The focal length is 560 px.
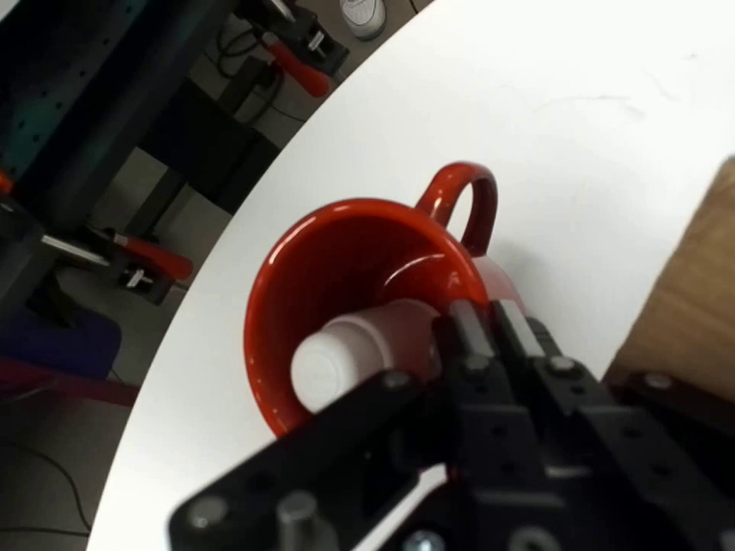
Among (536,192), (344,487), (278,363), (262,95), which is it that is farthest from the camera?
(262,95)

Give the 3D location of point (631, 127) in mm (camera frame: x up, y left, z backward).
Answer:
(74, -132, -279)

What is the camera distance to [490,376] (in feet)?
0.407

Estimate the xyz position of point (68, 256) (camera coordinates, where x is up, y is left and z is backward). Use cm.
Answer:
(1.1, 17.9, -34.2)

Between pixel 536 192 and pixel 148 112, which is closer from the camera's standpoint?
pixel 536 192

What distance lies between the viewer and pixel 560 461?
10.9 cm

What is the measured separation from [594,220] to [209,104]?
0.335 metres

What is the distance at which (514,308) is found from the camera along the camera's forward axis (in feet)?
0.533

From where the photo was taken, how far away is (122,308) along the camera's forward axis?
4.706ft

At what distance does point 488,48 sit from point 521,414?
0.282 m

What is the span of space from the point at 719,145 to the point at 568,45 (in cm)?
9.9

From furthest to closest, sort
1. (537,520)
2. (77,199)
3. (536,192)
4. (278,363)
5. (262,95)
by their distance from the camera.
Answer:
(262,95)
(77,199)
(536,192)
(278,363)
(537,520)

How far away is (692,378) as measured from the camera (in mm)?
119

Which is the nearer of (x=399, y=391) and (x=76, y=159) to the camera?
(x=399, y=391)

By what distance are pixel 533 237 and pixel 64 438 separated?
5.027 feet

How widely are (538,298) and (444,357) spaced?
0.146 metres

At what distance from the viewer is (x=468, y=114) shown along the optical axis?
324 mm

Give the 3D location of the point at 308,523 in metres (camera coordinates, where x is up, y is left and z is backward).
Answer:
(-0.038, 0.009, -0.087)

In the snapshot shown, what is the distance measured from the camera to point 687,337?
11.5 cm

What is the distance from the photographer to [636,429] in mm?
99

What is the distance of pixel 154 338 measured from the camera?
4.462 ft

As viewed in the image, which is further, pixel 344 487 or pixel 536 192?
pixel 536 192

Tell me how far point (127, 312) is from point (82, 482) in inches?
17.06
